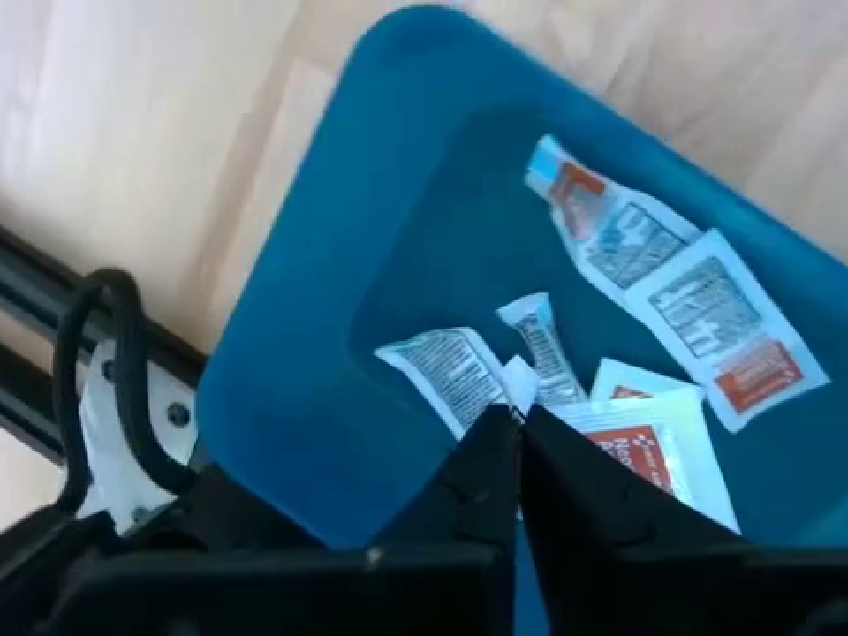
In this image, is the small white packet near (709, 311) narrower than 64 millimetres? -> yes
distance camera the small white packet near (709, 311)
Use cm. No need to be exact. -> 16 centimetres
